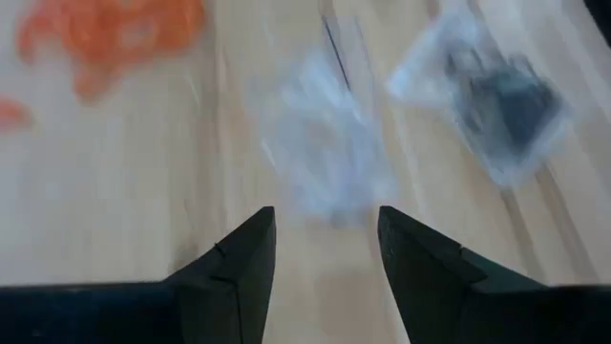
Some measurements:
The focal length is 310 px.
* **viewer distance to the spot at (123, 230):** 19 cm
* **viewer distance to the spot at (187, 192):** 20 cm
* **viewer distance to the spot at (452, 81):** 26 cm
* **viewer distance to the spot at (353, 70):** 26 cm
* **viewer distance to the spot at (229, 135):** 22 cm
